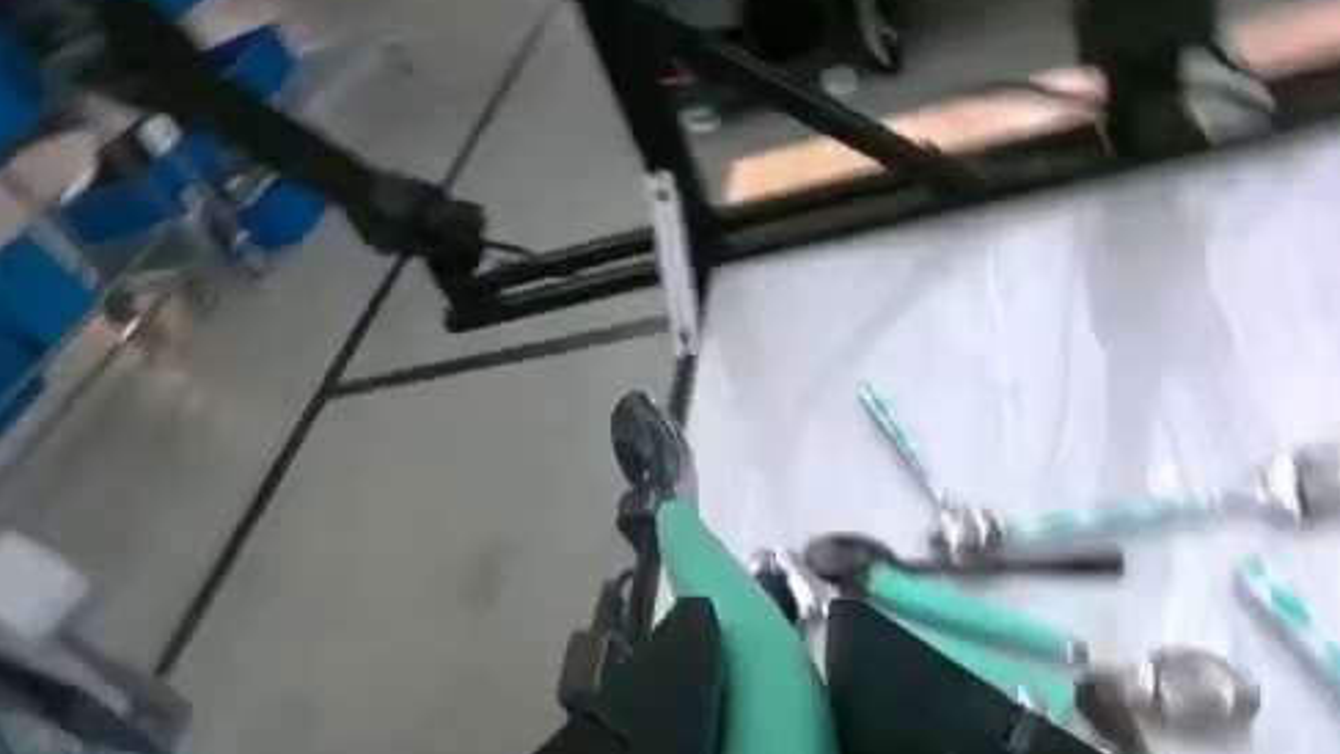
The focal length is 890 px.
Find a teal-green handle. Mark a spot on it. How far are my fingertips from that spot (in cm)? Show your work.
Where the fingertips would meet: pixel (766, 633), depth ≈ 10.9 cm
Teal-green handle: pixel (917, 598), depth ≈ 48.7 cm
Forward = object depth − fingertip depth = 48.7 − 10.9 = 37.8 cm
Right of the fingertips ≈ 12.0 cm
Down from the fingertips ≈ 4.5 cm
Distance = √(forward² + right² + down²) = √(37.8² + 12.0² + 4.5²) = 39.9 cm
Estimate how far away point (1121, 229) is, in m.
0.64
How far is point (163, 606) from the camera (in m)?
2.22
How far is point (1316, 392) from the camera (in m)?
0.50
